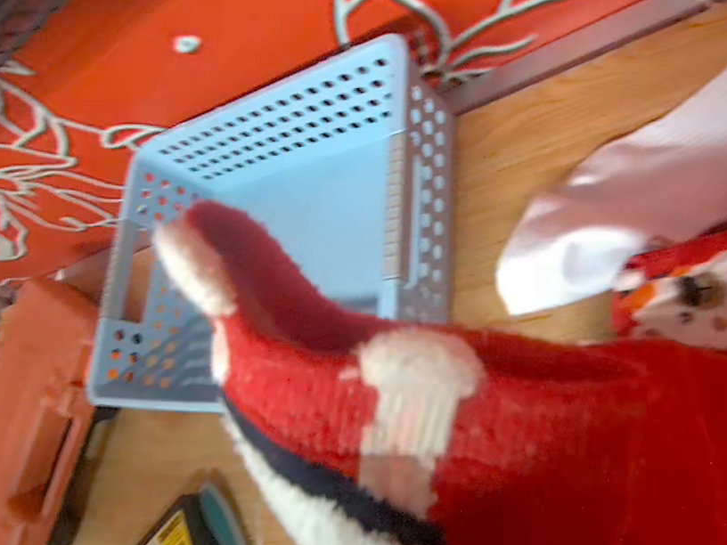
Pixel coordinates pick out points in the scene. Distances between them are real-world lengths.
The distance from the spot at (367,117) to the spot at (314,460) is 376 mm.
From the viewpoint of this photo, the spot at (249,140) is 490 mm away.
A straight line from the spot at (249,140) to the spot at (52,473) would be 374 mm long.
